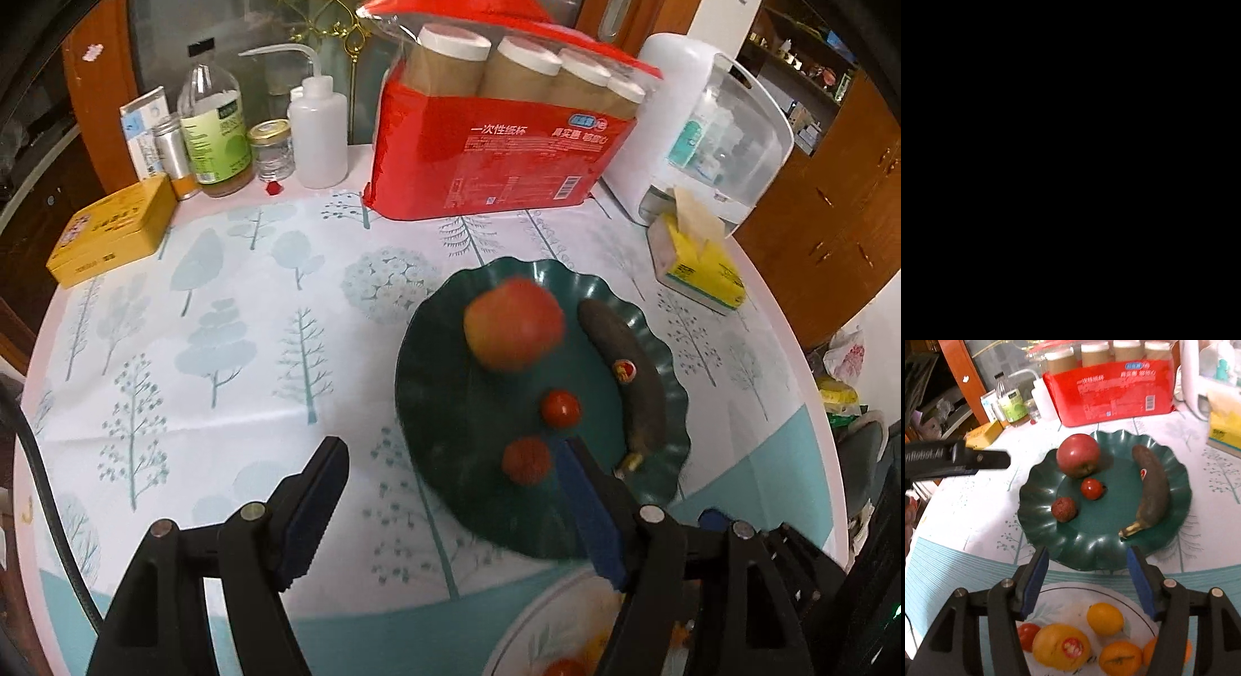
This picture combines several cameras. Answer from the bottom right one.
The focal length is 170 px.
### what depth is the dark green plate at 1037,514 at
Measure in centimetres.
23.4 cm

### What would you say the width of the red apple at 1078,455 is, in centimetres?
6.4 cm

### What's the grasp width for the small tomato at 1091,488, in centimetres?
3.3 cm

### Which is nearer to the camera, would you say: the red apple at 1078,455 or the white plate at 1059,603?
the white plate

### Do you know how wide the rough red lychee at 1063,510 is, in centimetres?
3.3 cm

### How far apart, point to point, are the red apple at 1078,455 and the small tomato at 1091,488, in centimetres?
5.2 cm

